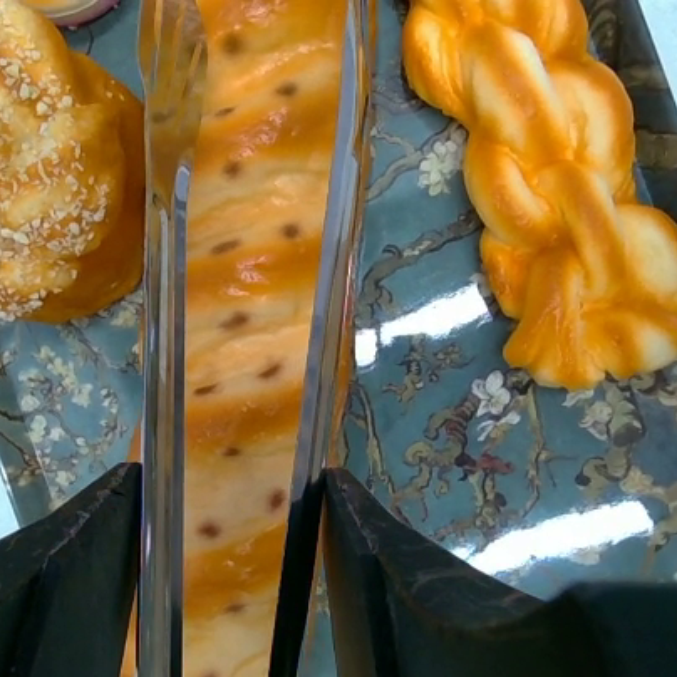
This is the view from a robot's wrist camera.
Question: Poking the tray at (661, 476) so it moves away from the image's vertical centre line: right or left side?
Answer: left

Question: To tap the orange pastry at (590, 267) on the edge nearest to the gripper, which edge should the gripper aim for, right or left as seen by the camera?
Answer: left

